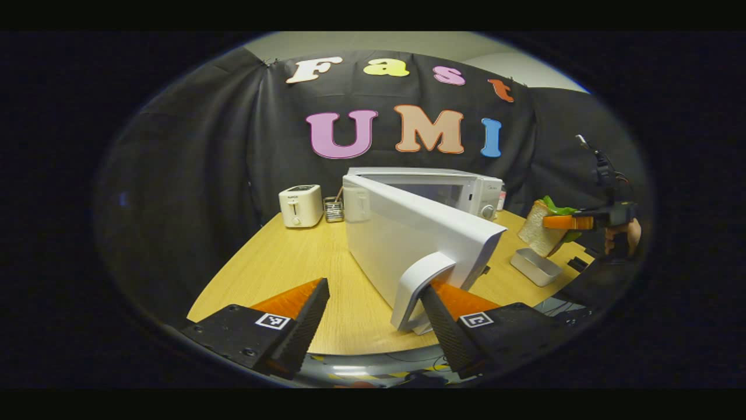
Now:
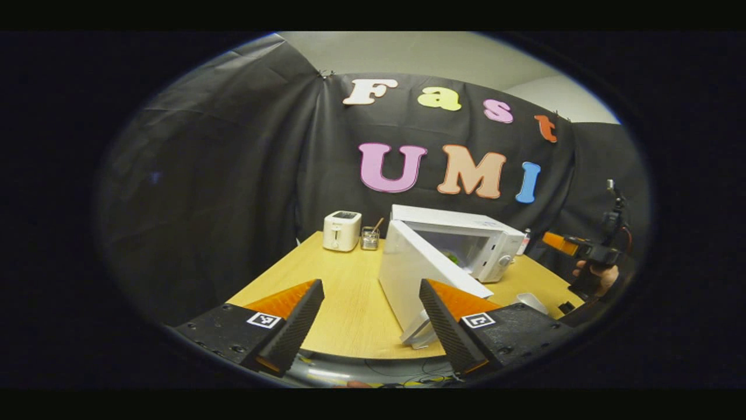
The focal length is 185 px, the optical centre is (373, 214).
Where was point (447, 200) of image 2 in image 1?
[408, 159]
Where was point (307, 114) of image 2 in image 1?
[250, 98]
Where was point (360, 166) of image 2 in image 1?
[310, 137]
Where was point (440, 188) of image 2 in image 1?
[399, 146]
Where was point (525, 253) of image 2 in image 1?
[505, 208]
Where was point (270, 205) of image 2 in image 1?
[224, 195]
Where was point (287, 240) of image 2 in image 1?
[250, 228]
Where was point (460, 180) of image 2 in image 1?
[418, 137]
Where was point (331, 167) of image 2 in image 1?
[281, 144]
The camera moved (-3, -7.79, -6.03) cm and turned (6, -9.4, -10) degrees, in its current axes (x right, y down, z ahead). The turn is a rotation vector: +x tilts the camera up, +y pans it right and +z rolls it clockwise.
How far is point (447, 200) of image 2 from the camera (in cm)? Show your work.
In image 1: (408, 159)
Lens distortion: too large to triangulate
Depth ~ 86.5 cm
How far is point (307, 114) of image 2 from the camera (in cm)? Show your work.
In image 1: (250, 98)
Lens distortion: too large to triangulate
Depth ~ 78.4 cm
